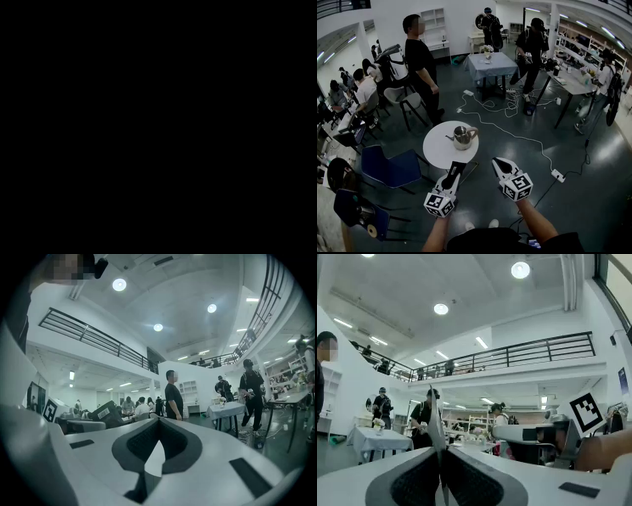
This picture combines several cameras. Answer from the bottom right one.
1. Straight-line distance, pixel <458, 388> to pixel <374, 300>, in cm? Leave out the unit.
631.6
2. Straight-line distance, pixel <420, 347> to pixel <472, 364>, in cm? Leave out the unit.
424.8
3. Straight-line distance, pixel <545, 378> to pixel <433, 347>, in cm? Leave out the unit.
649.2
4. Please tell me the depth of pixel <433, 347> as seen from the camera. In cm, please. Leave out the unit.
785.9
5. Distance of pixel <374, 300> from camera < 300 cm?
No.
